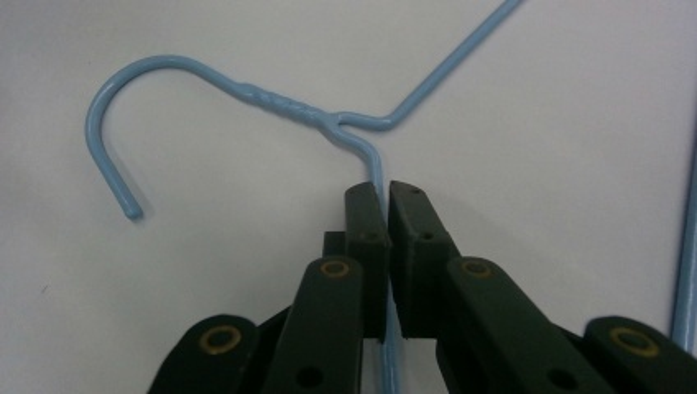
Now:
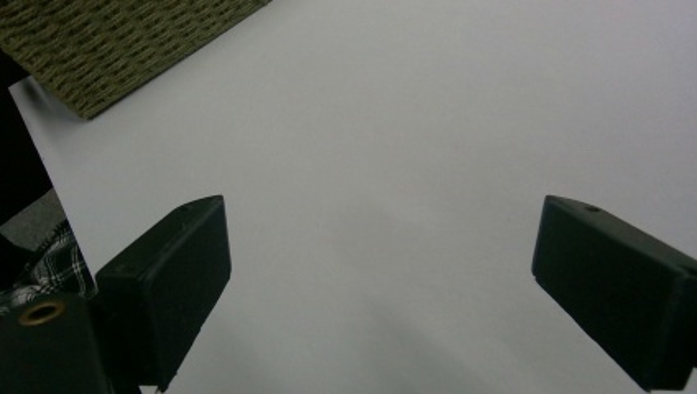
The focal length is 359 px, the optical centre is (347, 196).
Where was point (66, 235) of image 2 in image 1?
out of view
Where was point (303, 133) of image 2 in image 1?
[20, 245]
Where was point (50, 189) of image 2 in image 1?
out of view
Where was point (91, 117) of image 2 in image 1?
out of view
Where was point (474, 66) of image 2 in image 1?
[458, 139]
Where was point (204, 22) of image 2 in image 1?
out of view
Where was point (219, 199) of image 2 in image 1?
on the gripper
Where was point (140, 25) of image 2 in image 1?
out of view
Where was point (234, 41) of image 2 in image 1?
out of view
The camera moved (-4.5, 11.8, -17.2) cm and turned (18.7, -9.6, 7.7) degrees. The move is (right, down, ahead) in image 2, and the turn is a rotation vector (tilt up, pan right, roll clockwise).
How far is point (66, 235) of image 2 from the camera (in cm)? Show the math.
Same point in image 1: out of view, so can't triangulate
Depth by eye ~ 39.5 cm
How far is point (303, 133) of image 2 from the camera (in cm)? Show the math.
Same point in image 1: (20, 245)
Lens distortion: small
Without the rotation = (20, 245) rotated by (-18.7, 9.6, -7.7) degrees = (103, 400)
Parallax in y = 400 - 133 = 267 px
Pixels from centre = 400 - 196 = 204 px
Depth = (focal length * move down - pixels from centre * move ahead) / parallax = (359 * 11.8 - 204 * (-17.2)) / 267 = (4236.2 - (-3508.8)) / 267 = 7745 / 267 = 29.0 cm
